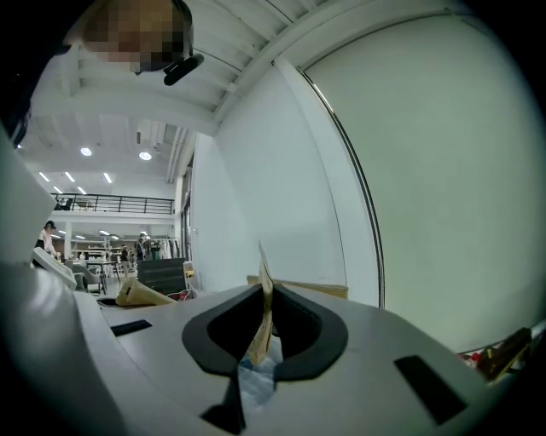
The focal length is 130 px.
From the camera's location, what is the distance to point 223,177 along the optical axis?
116.2 cm

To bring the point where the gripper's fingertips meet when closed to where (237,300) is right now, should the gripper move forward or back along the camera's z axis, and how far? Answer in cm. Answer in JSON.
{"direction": "back", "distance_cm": 2.8}

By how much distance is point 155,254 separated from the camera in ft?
6.02

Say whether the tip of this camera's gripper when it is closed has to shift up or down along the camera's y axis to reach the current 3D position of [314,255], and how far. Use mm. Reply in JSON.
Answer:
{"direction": "down", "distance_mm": 94}

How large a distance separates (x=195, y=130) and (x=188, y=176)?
170.03 inches

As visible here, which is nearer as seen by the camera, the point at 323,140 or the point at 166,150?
the point at 323,140

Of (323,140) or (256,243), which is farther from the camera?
(256,243)

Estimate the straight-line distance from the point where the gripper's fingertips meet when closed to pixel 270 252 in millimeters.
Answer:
574

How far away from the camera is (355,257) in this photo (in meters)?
0.36

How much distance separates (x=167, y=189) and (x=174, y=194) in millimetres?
397

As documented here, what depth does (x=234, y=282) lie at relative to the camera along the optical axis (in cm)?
95.0

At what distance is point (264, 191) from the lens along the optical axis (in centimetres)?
72.9

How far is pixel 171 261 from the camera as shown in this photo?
1.10 metres

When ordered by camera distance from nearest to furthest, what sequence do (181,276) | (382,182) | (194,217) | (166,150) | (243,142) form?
(382,182) → (243,142) → (181,276) → (194,217) → (166,150)

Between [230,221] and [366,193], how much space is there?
0.93 metres

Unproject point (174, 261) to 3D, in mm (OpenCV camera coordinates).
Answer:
(-1022, 438, 1126)

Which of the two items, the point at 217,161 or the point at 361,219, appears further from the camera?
the point at 217,161

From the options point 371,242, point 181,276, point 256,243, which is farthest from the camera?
point 181,276

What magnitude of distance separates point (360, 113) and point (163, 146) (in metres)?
6.37

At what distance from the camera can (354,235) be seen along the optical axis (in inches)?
14.54

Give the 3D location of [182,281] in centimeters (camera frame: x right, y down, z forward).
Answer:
(-94.1, 65.9, 112.5)

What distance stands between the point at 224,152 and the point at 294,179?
98.9 centimetres

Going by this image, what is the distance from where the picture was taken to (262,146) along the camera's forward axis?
770 millimetres

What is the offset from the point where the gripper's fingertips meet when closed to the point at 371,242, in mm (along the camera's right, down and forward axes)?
(309, 17, 225)

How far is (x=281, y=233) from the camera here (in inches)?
24.60

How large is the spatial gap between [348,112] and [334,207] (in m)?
0.59

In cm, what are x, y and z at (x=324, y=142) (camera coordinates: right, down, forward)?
(21.1, -30.8, 45.1)
